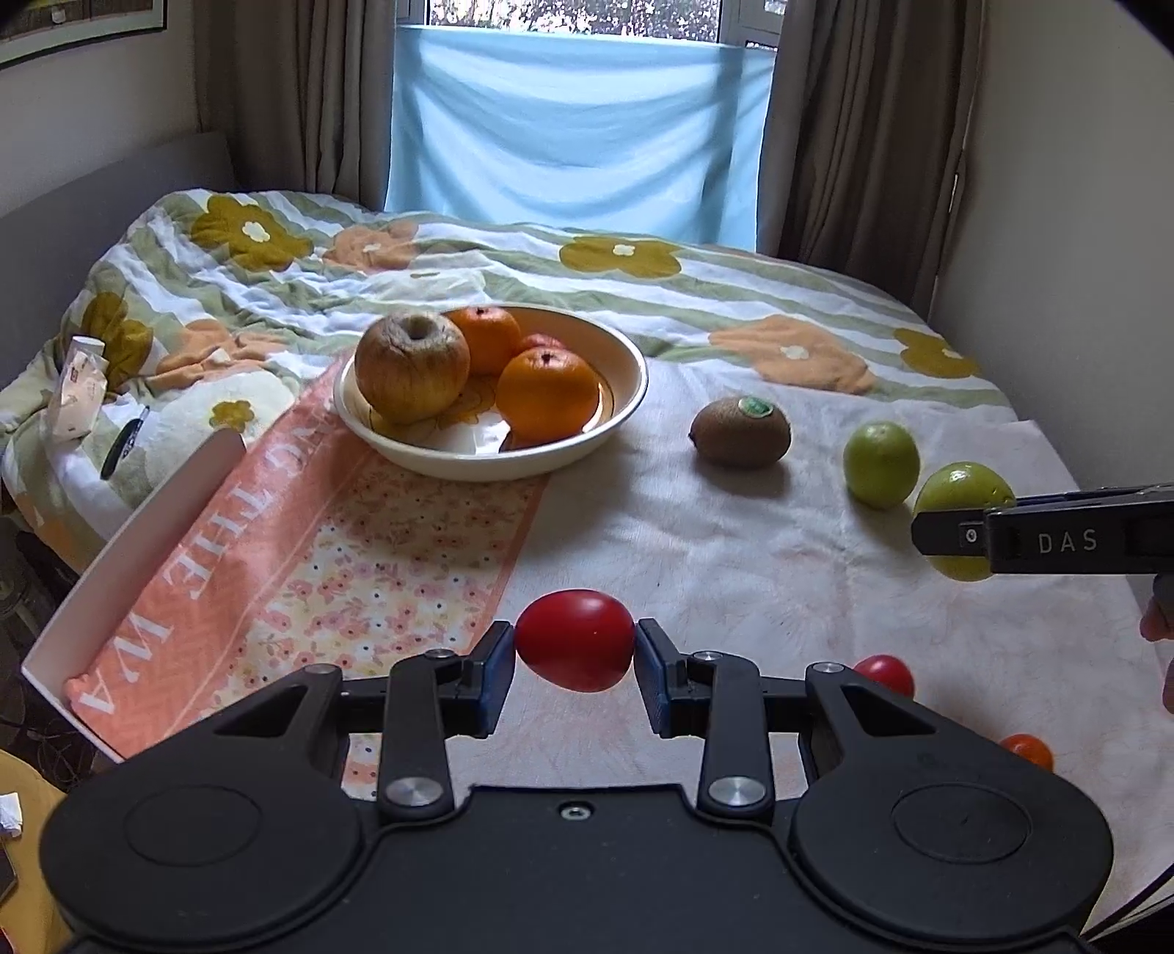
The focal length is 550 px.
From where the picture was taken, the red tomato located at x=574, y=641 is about 14 cm away.
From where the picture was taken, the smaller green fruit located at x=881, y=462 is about 29 cm away.
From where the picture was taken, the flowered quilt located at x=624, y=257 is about 106 cm away.
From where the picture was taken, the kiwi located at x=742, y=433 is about 31 cm away.
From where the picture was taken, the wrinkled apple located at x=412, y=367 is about 29 cm away.
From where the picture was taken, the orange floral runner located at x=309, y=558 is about 26 cm away.
